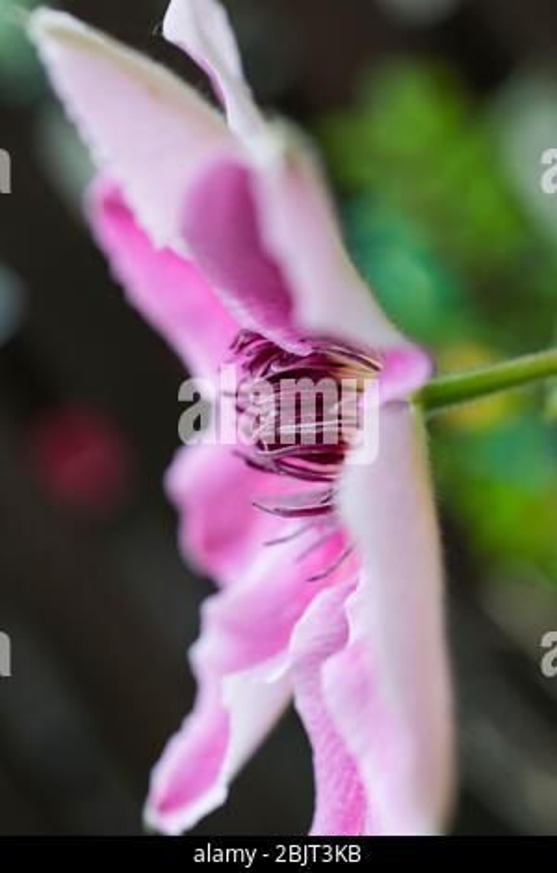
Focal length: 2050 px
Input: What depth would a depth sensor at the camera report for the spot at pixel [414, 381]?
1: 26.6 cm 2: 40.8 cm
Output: 1: 26.6 cm
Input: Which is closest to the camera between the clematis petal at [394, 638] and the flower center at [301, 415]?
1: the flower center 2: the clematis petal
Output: 2: the clematis petal
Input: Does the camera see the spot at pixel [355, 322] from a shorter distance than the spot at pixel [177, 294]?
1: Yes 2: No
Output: 1: Yes
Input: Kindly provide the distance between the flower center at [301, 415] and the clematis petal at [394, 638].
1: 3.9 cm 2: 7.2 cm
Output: 2: 7.2 cm
